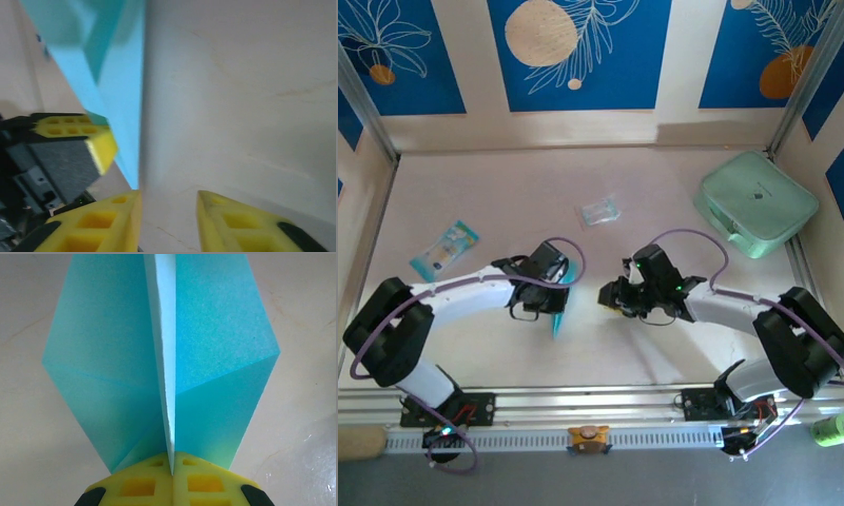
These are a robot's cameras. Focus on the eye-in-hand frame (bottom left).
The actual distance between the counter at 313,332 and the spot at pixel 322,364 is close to 22 millimetres.
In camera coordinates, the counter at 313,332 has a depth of 130 millimetres.
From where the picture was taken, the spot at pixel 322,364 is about 135 millimetres away.
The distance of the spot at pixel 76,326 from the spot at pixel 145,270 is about 39 millimetres.
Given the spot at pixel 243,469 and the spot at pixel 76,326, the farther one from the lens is the spot at pixel 243,469.
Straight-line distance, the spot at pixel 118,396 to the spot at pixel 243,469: 92 millimetres.
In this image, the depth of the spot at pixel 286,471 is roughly 144 millimetres.
